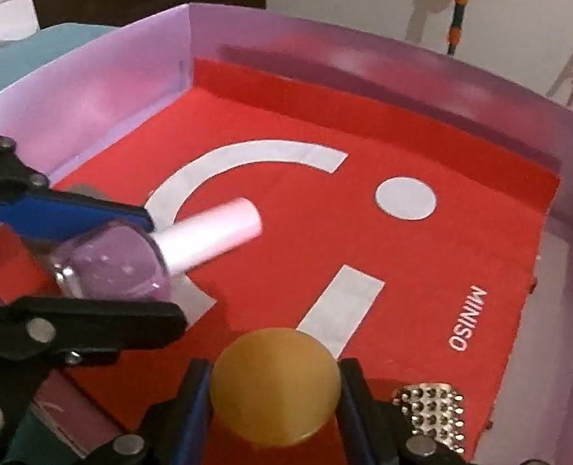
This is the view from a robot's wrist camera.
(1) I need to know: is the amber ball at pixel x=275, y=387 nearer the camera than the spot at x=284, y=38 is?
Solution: yes
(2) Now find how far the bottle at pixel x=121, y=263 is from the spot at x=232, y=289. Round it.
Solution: ~6 centimeters
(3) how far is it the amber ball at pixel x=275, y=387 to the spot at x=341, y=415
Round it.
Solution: ~2 centimeters
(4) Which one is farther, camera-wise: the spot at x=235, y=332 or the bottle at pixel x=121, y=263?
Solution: the spot at x=235, y=332
